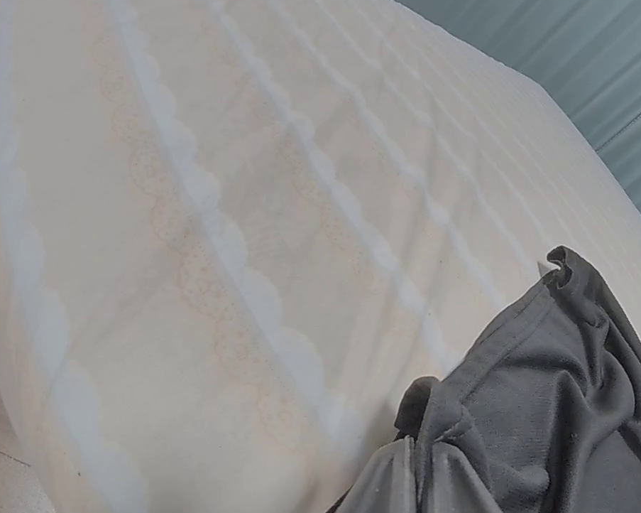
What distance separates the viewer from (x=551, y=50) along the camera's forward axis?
4.175ft

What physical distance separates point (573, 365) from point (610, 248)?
0.360 meters

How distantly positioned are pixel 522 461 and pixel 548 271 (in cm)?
19.0

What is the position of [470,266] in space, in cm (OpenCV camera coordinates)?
(9.8, 0.6, 22.7)

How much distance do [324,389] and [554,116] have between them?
1.085 metres

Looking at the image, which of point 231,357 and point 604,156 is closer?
point 231,357

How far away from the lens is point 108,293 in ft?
0.419

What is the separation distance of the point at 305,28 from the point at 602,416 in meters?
0.391

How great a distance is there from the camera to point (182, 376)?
0.124 m

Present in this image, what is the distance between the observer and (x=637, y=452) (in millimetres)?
191

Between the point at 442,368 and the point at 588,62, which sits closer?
the point at 442,368

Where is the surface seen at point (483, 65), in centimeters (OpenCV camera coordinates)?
(32.8, -41.6, 67.6)

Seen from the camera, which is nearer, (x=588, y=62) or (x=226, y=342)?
(x=226, y=342)

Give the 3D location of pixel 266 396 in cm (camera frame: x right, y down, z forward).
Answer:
(-2.1, 5.0, 13.1)

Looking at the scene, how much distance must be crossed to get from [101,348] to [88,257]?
3.4 centimetres

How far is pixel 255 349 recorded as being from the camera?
13.9cm

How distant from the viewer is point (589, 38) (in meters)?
1.133

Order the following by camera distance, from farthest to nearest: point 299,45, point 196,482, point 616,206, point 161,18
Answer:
point 616,206 → point 299,45 → point 161,18 → point 196,482

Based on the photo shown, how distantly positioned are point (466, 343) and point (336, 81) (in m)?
0.219

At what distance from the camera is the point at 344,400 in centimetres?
14.0

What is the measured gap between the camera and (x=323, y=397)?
13.8 centimetres

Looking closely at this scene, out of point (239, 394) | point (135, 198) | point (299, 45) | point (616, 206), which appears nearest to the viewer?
point (239, 394)

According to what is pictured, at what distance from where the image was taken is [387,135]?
0.880ft
